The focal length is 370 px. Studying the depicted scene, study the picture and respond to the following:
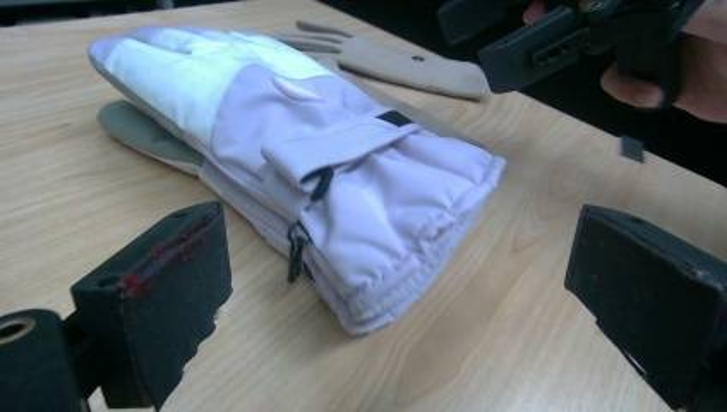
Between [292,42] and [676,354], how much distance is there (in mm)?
400

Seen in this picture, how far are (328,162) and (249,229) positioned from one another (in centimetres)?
8.6

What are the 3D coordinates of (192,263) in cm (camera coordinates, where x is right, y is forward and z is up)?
(-3.4, 7.4, -1.1)

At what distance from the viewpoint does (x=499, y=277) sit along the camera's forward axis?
0.220 m

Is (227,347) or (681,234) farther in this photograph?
(681,234)

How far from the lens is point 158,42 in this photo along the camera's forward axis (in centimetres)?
21.8

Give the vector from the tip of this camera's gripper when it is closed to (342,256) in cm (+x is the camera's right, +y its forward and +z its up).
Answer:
(-1.8, 3.4, -1.2)

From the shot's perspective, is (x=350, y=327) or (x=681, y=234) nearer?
(x=350, y=327)

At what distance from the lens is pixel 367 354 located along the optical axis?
0.173 meters

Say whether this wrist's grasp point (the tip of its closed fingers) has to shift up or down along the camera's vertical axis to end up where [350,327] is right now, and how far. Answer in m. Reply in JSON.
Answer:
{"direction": "down", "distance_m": 0.046}

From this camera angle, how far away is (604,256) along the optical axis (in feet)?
0.270

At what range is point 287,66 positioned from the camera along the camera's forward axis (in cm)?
22.4

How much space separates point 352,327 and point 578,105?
0.408 m

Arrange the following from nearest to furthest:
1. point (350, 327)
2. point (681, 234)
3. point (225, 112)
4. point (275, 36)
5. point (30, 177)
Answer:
point (350, 327) → point (225, 112) → point (30, 177) → point (681, 234) → point (275, 36)

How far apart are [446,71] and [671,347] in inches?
15.16

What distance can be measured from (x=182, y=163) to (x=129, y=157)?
5.0cm

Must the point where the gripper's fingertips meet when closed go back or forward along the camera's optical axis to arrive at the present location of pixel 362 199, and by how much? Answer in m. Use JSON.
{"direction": "forward", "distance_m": 0.046}

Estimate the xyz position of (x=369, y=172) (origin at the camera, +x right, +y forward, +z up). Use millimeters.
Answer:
(3, 170, 15)

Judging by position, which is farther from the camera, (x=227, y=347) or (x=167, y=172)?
(x=167, y=172)

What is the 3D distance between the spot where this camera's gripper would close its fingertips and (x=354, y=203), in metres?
0.047

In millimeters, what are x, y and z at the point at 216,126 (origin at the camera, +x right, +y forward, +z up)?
(-73, 185, 40)

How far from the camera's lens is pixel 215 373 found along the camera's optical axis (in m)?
0.156

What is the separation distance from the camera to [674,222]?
28.9 cm

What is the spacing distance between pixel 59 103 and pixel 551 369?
0.368 meters

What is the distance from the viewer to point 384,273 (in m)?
0.146

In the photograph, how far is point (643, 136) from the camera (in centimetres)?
40.0

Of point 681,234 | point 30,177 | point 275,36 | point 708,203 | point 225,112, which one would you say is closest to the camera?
point 225,112
